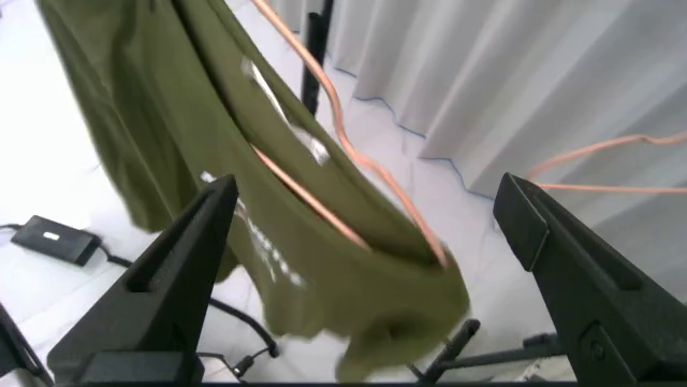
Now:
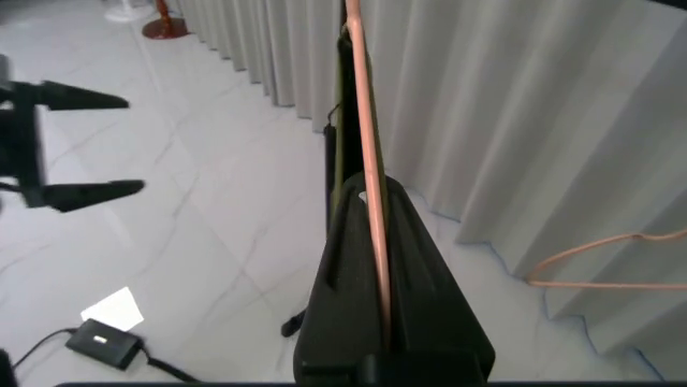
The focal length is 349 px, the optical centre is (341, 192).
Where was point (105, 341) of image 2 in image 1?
[57, 237]
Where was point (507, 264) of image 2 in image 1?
[464, 180]
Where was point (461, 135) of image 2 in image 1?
[440, 45]
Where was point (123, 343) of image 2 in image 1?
[78, 240]
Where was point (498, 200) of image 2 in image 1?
[467, 117]
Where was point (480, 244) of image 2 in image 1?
[442, 160]
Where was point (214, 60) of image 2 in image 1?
out of view
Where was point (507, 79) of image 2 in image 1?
out of view
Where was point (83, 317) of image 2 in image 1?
[27, 213]
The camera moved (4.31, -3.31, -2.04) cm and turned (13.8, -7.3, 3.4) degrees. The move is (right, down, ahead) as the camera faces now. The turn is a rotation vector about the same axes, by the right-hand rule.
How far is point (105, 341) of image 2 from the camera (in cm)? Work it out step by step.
In image 1: (57, 237)
Lens distortion: small
Corrected for the turn = (57, 237) rotated by (-13.8, 7.3, -3.4) degrees = (115, 334)
Shift in x = 115 − 105 = 10 px
Pixels from centre = 115 − 341 = -226 px
Depth = (focal length × move right − pixels from centre × move ahead) ÷ shift = (349 × 4.31 − (-226) × (-2.04)) ÷ 10 = (1504.19 − 461.04) ÷ 10 = 1043.15 ÷ 10 = 104.3 cm
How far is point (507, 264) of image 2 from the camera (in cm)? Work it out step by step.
In image 1: (464, 180)
Lens distortion: small
Corrected for the turn = (464, 180) rotated by (-13.8, 7.3, -3.4) degrees = (521, 258)
Shift in x = 521 − 507 = 14 px
Pixels from centre = 521 − 341 = 180 px
Depth = (focal length × move right − pixels from centre × move ahead) ÷ shift = (349 × 4.31 − 180 × (-2.04)) ÷ 14 = (1504.19 − (-367.2)) ÷ 14 = 1871.39 ÷ 14 = 133.7 cm
